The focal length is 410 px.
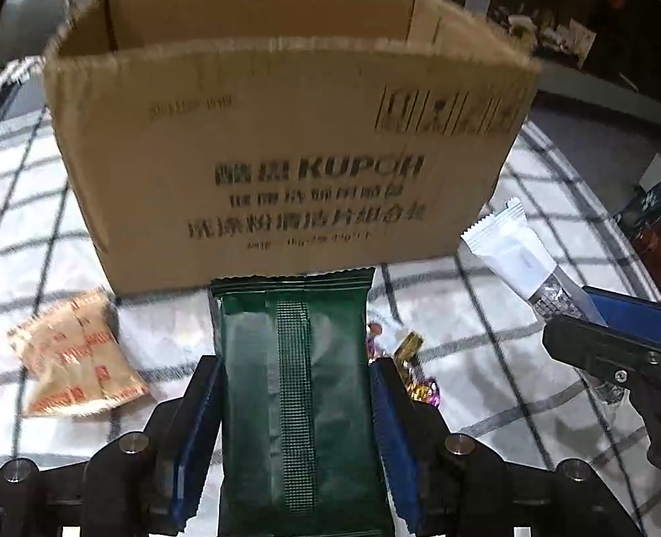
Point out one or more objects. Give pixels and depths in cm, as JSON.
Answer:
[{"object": "dark green snack packet", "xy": [298, 411], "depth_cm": 11.3}, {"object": "orange biscuit packet", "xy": [75, 354], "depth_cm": 16.4}, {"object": "open cardboard box", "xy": [288, 145], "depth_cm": 17.1}]

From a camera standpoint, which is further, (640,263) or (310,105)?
(640,263)

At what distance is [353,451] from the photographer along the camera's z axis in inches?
4.34

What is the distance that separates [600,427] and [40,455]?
34.3 cm

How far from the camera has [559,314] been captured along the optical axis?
14.4 centimetres

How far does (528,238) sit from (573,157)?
7.577 ft

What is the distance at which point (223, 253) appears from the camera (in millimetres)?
217

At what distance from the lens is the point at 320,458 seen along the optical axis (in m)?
0.108

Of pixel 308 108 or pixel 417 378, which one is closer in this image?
pixel 308 108

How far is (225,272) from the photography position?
9.13 inches

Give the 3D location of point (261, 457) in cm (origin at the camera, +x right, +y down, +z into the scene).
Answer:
(-1.9, 5.4, 10.7)

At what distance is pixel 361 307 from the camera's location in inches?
5.12

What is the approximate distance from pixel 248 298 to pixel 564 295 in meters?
0.121

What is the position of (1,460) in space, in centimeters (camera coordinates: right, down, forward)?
(-17.5, 10.7, 14.9)

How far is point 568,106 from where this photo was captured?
2.353 meters

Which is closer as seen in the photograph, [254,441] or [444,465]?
[444,465]

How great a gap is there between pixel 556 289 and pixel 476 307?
12.3 centimetres

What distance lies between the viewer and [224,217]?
0.195 m
